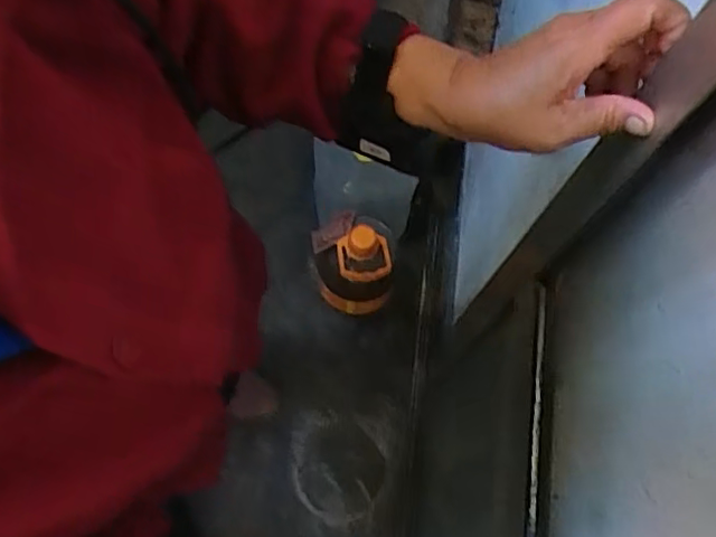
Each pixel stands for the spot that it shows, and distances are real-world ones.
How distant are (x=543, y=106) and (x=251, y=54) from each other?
0.167m

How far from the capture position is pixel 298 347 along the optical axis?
51.69 inches

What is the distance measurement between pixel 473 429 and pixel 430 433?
0.083 m

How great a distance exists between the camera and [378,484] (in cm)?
124.9

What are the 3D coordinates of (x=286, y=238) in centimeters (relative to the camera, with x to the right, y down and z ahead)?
(-14.1, -5.9, 132.2)

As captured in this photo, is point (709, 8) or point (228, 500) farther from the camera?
point (228, 500)

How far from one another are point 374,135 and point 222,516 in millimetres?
1023

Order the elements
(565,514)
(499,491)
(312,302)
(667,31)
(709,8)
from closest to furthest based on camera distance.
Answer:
(709,8), (667,31), (565,514), (499,491), (312,302)

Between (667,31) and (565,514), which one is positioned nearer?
(667,31)

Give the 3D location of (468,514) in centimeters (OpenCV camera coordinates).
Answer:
(19.7, 43.9, 119.2)

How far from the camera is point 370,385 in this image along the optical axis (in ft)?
4.230

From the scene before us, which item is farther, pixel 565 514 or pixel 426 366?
pixel 426 366

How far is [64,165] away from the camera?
252 mm

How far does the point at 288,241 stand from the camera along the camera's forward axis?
1322mm

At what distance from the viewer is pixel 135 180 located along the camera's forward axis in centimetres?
30.1

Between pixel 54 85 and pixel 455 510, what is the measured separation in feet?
3.643

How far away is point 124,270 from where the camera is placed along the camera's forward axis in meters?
0.282

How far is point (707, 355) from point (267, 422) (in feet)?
3.409

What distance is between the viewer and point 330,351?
4.293 feet

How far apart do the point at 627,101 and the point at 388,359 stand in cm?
97.4

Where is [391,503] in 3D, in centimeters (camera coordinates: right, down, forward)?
(6.1, 43.8, 124.0)

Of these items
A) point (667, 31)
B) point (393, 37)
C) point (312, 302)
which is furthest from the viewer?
point (312, 302)

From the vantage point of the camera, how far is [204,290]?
1.169ft
